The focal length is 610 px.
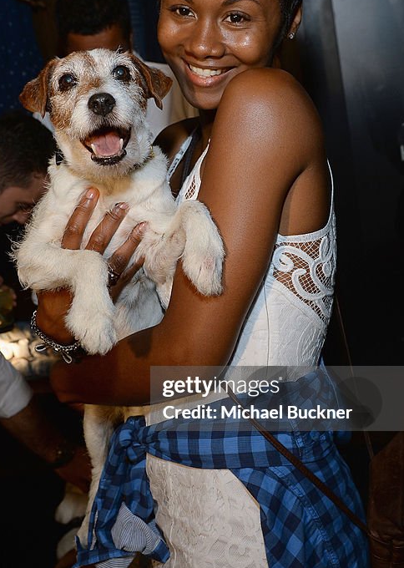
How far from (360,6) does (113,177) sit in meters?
1.72

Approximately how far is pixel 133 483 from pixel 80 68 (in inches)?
52.2

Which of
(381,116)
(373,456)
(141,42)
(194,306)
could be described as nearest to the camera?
(194,306)

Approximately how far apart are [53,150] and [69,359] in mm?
1894

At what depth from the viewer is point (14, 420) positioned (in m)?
2.78

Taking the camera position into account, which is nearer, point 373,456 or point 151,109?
point 373,456

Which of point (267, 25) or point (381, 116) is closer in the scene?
point (267, 25)

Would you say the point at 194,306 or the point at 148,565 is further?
the point at 148,565

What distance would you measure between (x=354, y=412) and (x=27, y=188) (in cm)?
213

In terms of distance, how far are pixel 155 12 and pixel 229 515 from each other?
3.17 metres

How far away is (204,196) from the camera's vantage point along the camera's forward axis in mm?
1295

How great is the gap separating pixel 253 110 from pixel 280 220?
0.77ft

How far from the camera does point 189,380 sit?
1.26 meters

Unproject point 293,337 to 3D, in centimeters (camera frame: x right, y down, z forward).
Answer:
(19, 11, 131)

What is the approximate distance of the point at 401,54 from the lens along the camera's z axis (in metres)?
2.83

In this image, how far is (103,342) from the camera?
4.60 feet

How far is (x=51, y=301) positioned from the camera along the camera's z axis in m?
1.53

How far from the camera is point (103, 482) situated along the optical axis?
1.52m

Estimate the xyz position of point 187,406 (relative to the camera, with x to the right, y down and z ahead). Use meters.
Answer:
(-0.03, 0.26, 1.33)

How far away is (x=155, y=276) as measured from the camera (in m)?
1.67

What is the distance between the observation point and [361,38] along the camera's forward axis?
2844 millimetres

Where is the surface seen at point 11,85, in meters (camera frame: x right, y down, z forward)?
(-1.22, -1.27, 3.85)

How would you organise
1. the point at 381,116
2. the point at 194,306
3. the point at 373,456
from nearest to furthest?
the point at 194,306, the point at 373,456, the point at 381,116
